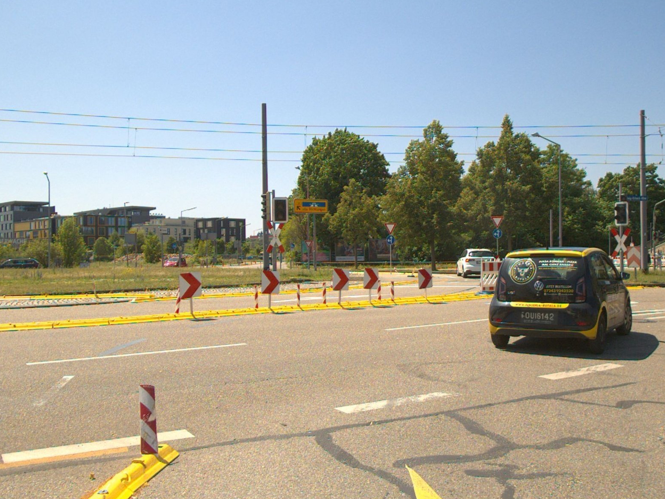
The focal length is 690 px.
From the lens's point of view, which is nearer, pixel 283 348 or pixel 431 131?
pixel 283 348

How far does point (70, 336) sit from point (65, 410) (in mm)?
5494

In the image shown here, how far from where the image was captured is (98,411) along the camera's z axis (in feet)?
21.6

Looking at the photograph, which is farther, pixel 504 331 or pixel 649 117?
pixel 649 117

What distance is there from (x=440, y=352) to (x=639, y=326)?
5324 millimetres

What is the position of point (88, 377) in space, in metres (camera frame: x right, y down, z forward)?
(-2.91, 1.45, 8.26)

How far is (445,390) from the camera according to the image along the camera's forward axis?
745 centimetres

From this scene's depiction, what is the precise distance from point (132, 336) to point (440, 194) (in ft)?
170

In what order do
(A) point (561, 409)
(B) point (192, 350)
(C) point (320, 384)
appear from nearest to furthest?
(A) point (561, 409)
(C) point (320, 384)
(B) point (192, 350)

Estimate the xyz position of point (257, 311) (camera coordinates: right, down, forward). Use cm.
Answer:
(-168, 132, 1540)

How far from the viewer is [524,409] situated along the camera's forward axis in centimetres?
660

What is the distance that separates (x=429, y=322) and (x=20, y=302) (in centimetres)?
1075

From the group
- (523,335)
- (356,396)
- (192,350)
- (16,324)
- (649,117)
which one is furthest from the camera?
(649,117)

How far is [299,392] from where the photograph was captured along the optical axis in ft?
24.1

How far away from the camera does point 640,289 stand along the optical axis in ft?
76.9

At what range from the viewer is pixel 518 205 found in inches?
2216

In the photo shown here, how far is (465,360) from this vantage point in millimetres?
9350

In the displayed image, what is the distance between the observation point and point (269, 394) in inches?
288

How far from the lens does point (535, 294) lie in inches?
370

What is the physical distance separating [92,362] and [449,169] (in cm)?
5693

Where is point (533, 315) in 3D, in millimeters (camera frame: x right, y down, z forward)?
(2722, 854, 9280)

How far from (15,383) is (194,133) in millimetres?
26012

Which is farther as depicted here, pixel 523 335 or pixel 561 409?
pixel 523 335
